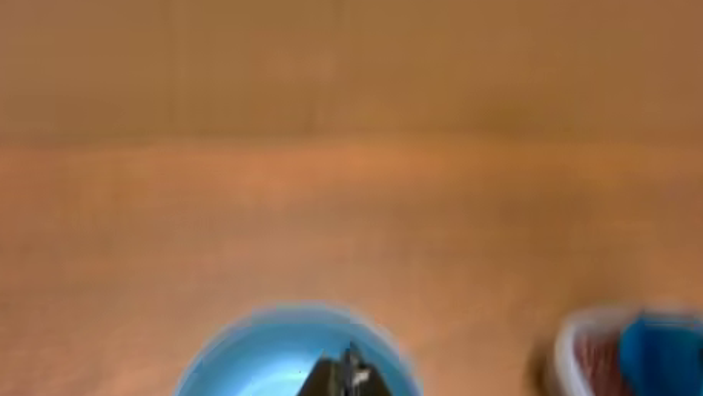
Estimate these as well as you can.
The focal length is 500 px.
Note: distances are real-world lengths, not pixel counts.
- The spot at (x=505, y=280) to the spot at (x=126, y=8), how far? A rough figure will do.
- 45 cm
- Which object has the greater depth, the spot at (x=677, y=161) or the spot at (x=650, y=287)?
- the spot at (x=677, y=161)
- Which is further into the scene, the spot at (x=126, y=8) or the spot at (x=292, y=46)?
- the spot at (x=292, y=46)
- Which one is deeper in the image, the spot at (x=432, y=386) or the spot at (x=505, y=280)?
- the spot at (x=505, y=280)
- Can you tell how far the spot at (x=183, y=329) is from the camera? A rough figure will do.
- 44 cm
